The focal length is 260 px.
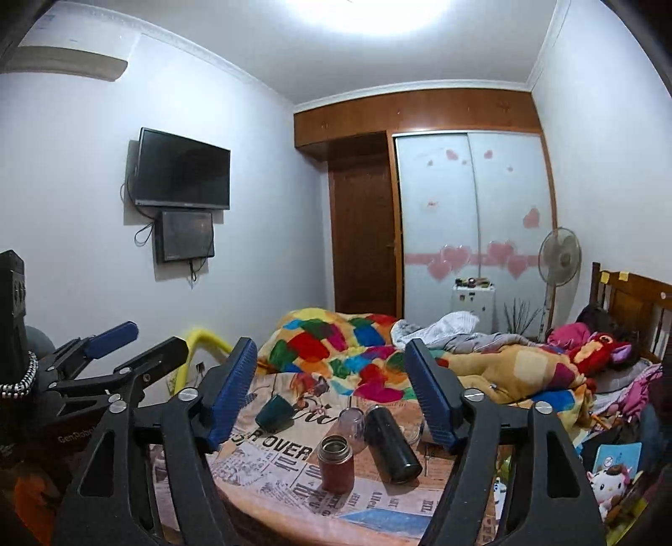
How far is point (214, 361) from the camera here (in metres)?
1.635

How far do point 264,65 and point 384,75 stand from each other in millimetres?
1095

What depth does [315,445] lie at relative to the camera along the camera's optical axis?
49.9 cm

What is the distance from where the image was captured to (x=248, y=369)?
0.103m

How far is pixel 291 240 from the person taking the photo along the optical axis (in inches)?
102.38

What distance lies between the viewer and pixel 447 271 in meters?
2.179

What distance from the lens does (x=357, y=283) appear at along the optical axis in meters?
3.227

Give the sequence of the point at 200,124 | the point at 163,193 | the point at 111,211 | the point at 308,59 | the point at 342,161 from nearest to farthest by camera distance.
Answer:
the point at 111,211, the point at 163,193, the point at 200,124, the point at 308,59, the point at 342,161

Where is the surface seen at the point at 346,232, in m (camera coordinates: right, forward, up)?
(0.226, 3.192, 0.569)

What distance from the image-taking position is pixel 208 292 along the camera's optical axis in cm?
161.1

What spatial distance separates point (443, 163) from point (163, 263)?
2.333 m

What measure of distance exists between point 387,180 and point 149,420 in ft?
10.309

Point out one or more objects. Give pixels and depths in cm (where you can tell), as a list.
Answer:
- clear cup (352, 424)
- black flask (393, 444): 41.4 cm
- red-brown flask (335, 464): 33.8 cm

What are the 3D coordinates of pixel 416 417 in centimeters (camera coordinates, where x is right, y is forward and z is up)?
(26.1, 65.2, -41.0)

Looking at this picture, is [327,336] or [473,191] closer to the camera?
[327,336]

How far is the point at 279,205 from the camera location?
239.1 cm

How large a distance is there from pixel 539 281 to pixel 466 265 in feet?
2.480

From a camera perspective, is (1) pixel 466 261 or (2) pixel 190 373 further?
(1) pixel 466 261
